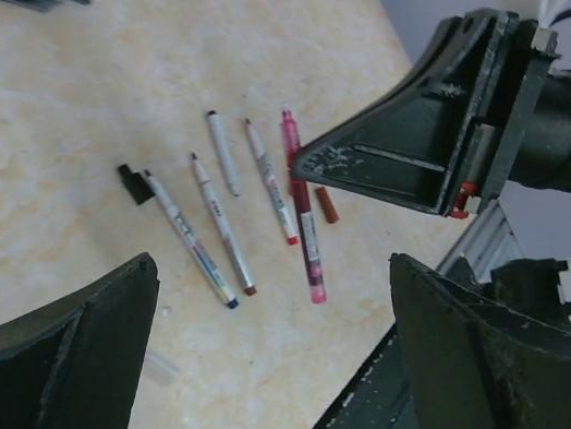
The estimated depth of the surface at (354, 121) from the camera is 222 mm.
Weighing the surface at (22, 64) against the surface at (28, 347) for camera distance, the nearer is the surface at (28, 347).
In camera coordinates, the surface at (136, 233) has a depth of 326 mm.
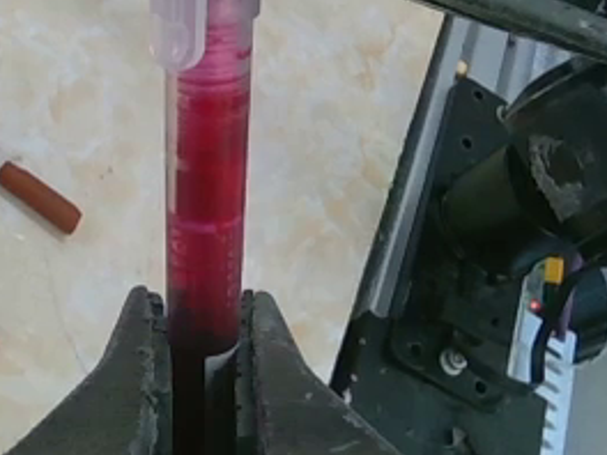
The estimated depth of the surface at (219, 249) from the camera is 107 mm.
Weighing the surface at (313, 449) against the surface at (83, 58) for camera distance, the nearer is the surface at (313, 449).
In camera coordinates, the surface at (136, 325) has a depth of 124 mm.
